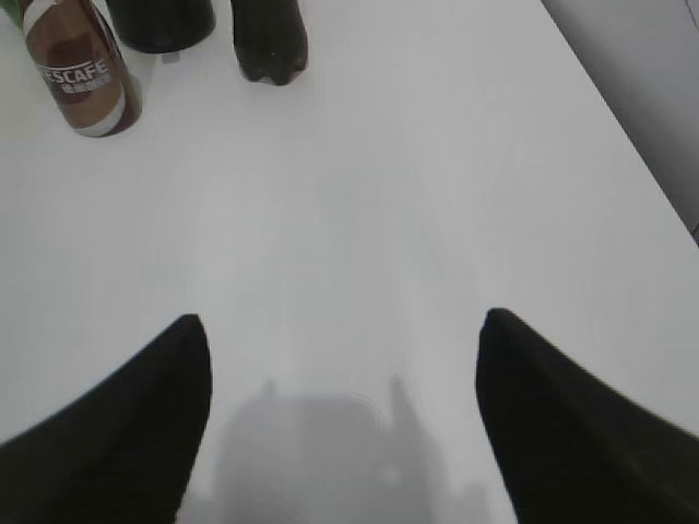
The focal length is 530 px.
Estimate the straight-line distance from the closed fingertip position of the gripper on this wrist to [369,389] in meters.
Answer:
0.153

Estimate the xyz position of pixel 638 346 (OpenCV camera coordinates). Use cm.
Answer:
(14.7, 5.4, 27.7)

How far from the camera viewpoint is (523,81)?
418 millimetres

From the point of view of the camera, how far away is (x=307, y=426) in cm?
25.6

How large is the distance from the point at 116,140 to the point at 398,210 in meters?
0.210

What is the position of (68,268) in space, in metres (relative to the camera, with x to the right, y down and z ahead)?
(-0.166, 0.015, 0.317)

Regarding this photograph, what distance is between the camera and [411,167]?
36.3 centimetres

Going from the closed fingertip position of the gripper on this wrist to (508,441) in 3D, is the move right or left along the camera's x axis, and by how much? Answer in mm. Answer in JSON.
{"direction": "right", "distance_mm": 31}

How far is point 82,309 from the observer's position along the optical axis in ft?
0.980

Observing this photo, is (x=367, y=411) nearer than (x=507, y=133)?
Yes

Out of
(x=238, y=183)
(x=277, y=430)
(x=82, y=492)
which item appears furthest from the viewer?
(x=238, y=183)

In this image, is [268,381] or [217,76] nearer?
[268,381]

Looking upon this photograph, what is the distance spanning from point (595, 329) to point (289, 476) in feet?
0.565

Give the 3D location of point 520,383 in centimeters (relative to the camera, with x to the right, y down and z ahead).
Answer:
(3.0, 2.6, 9.7)

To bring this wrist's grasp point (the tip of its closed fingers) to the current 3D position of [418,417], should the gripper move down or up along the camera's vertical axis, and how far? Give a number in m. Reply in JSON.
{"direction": "down", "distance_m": 0.058}

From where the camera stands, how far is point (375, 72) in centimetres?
43.1

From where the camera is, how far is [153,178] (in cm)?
36.1

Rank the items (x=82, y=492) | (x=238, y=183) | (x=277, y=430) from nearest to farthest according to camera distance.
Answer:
(x=82, y=492) → (x=277, y=430) → (x=238, y=183)

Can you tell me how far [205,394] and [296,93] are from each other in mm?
334

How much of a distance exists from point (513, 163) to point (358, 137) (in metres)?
0.108

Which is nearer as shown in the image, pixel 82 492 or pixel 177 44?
pixel 82 492

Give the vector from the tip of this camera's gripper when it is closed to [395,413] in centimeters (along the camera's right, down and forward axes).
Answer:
(2.2, 5.7, 13.7)

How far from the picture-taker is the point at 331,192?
1.146ft

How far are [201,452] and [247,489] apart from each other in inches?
1.11

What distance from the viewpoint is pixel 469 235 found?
325mm

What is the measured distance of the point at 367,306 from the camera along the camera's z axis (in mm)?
296

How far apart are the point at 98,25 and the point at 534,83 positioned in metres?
0.308
